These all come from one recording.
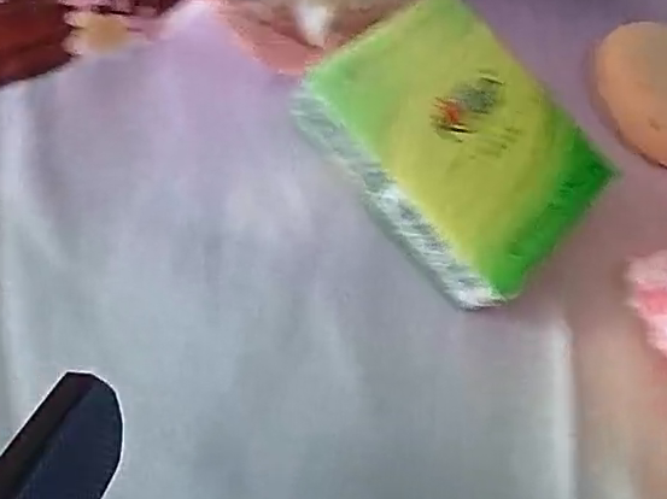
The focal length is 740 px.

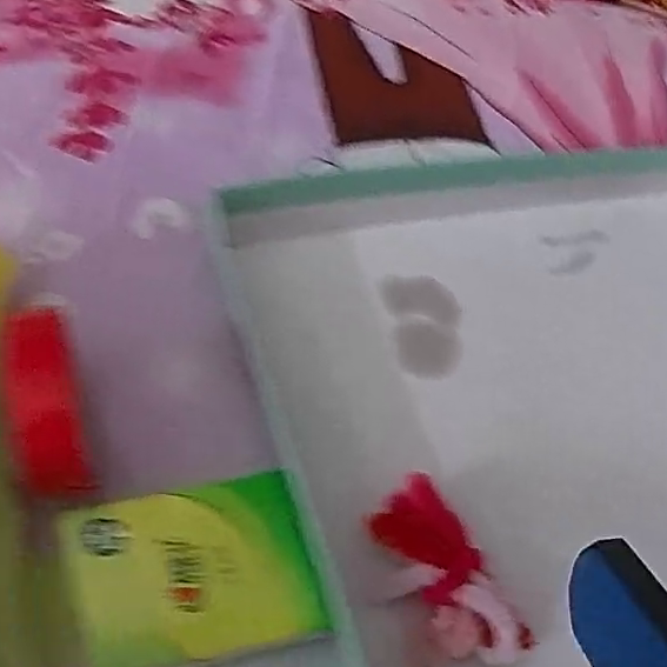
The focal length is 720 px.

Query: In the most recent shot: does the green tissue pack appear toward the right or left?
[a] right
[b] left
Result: b
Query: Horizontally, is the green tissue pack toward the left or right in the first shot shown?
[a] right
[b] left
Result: a
